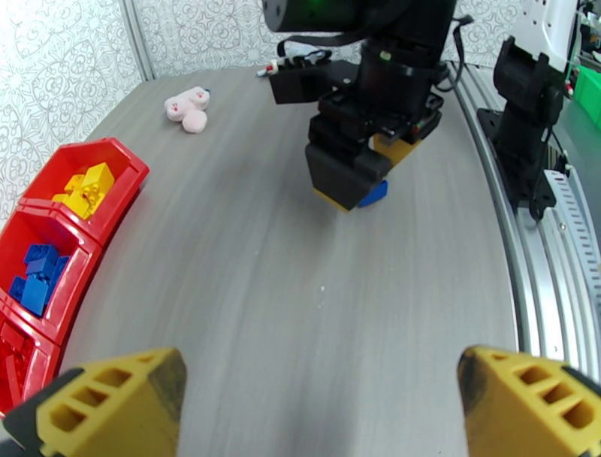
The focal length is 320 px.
How far do I need to slide sideways to line up with the pink plush toy, in cm? Return JSON. Count right as positive. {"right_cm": -20}
For the pink plush toy, give the up-or-down offset from the gripper's boresight in the wrist image. (in cm) Return JSON. Positive means up. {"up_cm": 4}
What is the projected distance from the fingertips to the pink plush toy along the approach direction, in cm? Return JSON. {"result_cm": 40}
